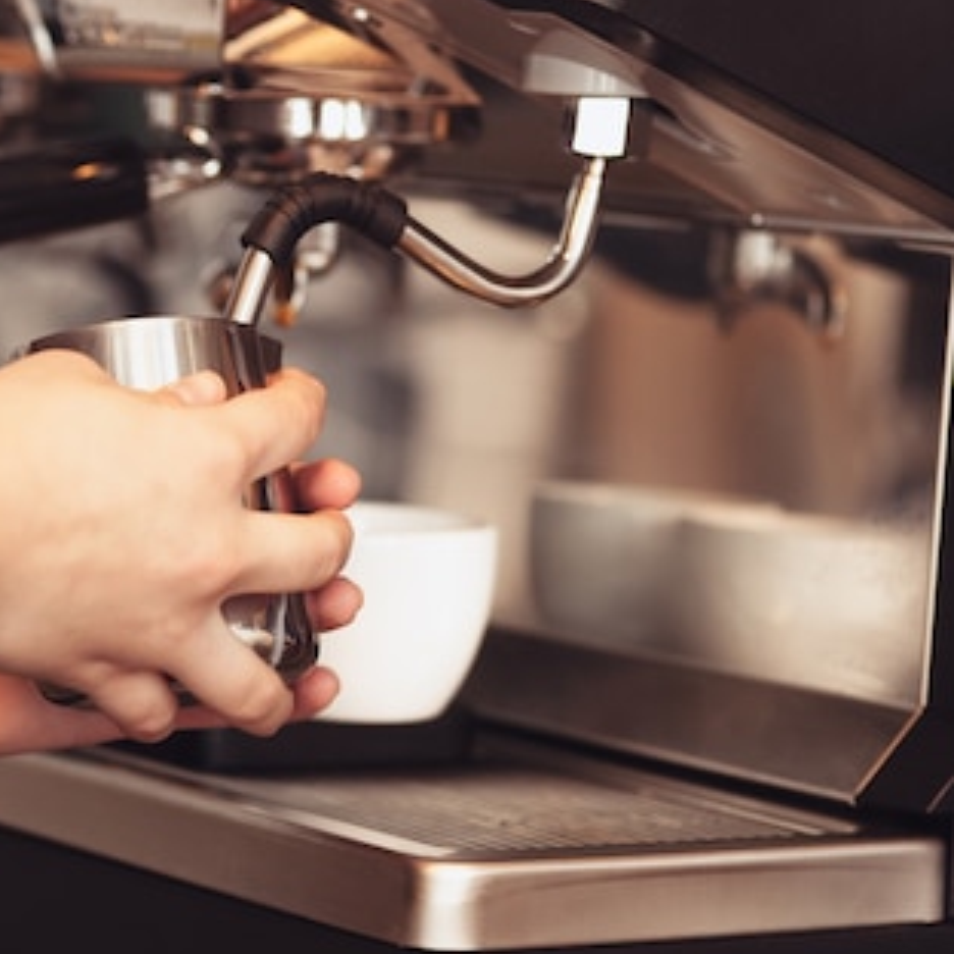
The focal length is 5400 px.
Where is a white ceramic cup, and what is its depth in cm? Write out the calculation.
Location: (411, 613)
Edges: (380, 723), (438, 509)
Size in pixels = √((438 − 380)² + (723 − 509)²) = 222 px
Actual size ≈ 7.4 cm
Distance = focal length × actual size / size in pixels = 5400 × 7.4 / 222 = 180.0 cm
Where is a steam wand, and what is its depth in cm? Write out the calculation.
Location: (420, 240)
Edges: (243, 261), (600, 194)
Size in pixels = √((600 − 243)² + (261 − 194)²) = 363 px
Actual size ≈ 11.3 cm
Distance = focal length × actual size / size in pixels = 5400 × 11.3 / 363 = 168.1 cm
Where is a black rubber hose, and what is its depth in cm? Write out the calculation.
Location: (325, 209)
Edges: (246, 227), (402, 203)
Size in pixels = √((402 − 246)² + (227 − 203)²) = 158 px
Actual size ≈ 4.9 cm
Distance = focal length × actual size / size in pixels = 5400 × 4.9 / 158 = 167.5 cm
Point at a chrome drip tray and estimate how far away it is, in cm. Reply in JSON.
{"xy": [460, 842], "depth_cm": 168.0}
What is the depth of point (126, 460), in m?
1.375
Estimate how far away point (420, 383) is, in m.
1.998
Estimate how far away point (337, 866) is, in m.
1.670
